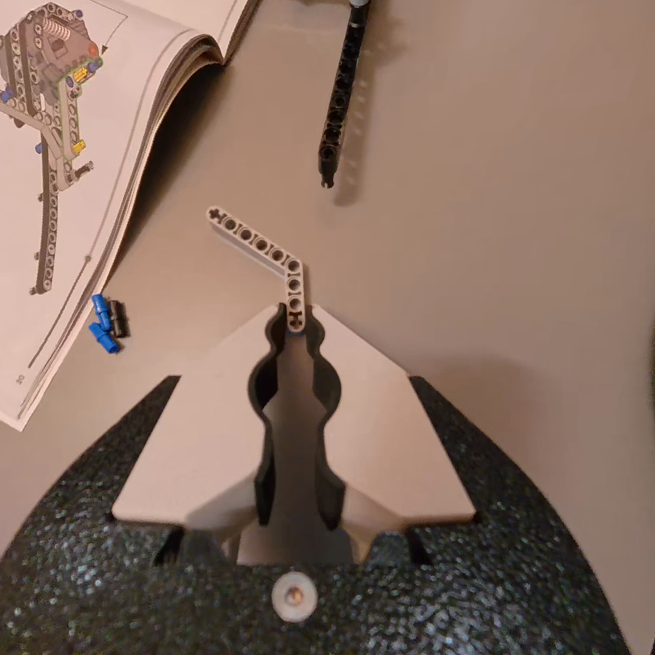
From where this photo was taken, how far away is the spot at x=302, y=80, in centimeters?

~17.4 cm

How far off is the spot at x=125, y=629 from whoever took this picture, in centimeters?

~4.2 cm

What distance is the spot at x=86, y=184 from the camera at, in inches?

~5.9 in

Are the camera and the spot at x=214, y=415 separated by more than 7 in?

no

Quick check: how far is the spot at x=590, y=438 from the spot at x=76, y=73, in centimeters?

~25.0 cm

